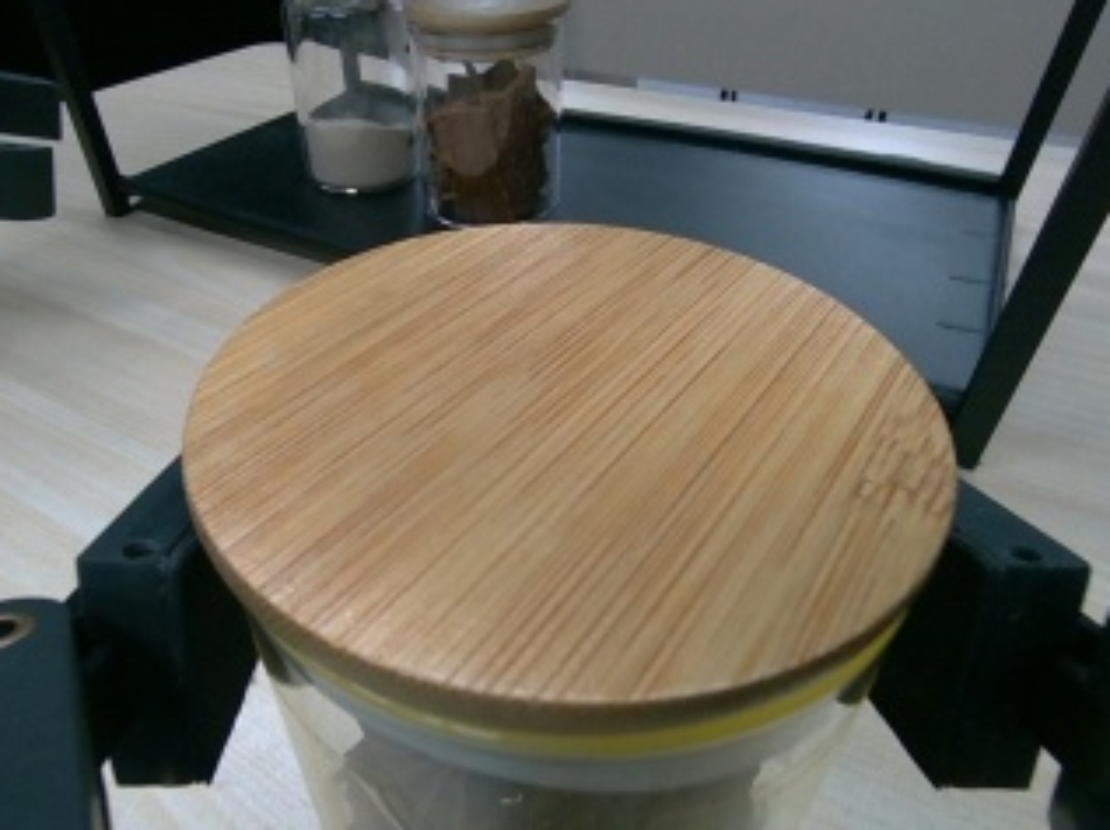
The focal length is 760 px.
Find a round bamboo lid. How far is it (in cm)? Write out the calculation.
Location: (572, 464)
Edge pixels: (187, 478), (954, 478)
Apparent size = 954 − 187 = 767 px
True size ≈ 5.6 cm
Distance = focal length × true size ÷ apparent size = 760 × 5.6 ÷ 767 = 5.5 cm
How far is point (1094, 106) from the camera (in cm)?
130.2
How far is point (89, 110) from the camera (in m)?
0.357
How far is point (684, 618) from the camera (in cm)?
4.7
